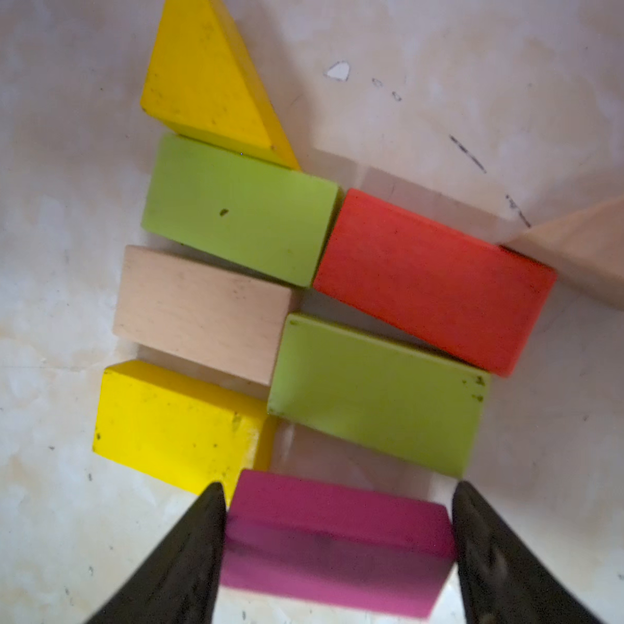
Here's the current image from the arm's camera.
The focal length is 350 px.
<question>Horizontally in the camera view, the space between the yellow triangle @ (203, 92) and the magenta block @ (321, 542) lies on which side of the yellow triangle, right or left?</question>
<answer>right</answer>
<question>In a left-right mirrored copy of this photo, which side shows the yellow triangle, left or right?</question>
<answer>right</answer>
